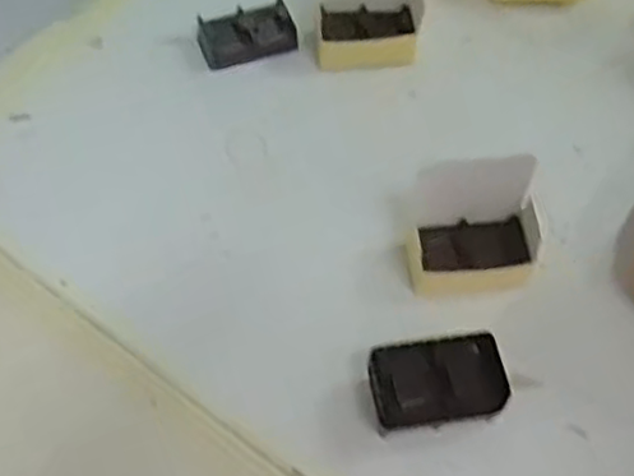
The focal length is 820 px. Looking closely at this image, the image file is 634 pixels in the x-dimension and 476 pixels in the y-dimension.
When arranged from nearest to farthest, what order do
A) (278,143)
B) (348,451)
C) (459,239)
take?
(348,451)
(459,239)
(278,143)

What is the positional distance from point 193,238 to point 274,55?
0.218 metres

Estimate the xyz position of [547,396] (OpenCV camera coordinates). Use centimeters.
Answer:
(18.0, 12.3, 63.5)

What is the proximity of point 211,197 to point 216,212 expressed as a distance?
16mm

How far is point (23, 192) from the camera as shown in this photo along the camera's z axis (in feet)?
2.370

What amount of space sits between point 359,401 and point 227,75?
0.355 m

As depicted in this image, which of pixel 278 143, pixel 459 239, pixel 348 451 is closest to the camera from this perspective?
pixel 348 451

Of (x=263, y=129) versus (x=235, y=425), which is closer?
(x=235, y=425)

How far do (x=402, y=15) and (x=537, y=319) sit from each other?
1.113ft

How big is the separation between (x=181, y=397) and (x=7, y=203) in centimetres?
24.6

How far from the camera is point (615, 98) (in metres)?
0.786

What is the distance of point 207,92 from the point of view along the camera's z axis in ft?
2.596

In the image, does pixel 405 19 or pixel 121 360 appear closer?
pixel 121 360

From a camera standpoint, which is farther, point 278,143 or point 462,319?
point 278,143

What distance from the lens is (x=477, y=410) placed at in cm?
59.5

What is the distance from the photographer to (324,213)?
2.354 ft

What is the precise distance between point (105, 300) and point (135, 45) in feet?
0.949

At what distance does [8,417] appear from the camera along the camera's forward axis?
0.591 m

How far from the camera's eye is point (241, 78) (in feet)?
2.626

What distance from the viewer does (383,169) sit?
0.739 m

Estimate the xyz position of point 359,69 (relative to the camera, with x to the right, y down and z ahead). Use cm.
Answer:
(4.1, -16.5, 81.4)

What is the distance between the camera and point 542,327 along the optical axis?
655mm

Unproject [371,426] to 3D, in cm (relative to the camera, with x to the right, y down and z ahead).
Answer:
(4.2, 14.4, 61.6)
